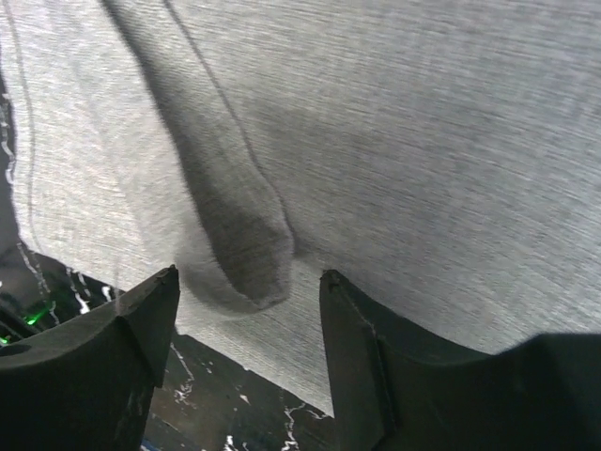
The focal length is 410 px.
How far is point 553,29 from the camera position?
0.092 meters

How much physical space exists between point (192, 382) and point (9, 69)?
0.200 m

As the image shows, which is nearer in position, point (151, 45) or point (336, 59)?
point (336, 59)

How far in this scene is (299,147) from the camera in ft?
0.433

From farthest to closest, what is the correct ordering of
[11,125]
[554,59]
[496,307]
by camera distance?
[11,125]
[496,307]
[554,59]

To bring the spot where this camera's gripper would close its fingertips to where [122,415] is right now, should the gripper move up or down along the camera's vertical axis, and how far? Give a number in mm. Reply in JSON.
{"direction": "down", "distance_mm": 22}

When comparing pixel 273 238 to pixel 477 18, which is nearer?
pixel 477 18

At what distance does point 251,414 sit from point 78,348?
18.9 cm

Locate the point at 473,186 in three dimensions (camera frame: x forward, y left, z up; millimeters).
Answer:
(115, -47, 11)

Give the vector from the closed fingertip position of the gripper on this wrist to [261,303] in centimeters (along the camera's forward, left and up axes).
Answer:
(1.4, -0.4, -1.2)

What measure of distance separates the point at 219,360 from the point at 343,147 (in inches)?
5.98

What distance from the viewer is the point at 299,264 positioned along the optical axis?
157 millimetres

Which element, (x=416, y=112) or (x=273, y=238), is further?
(x=273, y=238)

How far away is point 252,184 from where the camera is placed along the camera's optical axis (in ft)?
0.481

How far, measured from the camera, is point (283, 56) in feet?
0.394

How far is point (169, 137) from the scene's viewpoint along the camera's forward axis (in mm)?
146

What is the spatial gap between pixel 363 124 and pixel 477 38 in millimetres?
35

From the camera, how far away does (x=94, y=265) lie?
0.207 metres

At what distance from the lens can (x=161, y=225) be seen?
0.165 meters

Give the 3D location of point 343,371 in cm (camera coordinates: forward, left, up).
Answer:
(9.9, -1.0, -3.5)

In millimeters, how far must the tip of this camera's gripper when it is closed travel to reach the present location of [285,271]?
17

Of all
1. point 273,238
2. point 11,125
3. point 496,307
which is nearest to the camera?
point 496,307

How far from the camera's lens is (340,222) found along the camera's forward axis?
0.456 ft

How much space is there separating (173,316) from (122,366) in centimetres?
5.2

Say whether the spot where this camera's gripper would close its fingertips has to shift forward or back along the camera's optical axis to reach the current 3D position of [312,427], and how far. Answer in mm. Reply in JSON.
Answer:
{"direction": "forward", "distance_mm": 69}

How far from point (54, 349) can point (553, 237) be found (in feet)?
0.399

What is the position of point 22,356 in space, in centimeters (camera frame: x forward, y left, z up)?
(6.7, 4.9, -2.3)
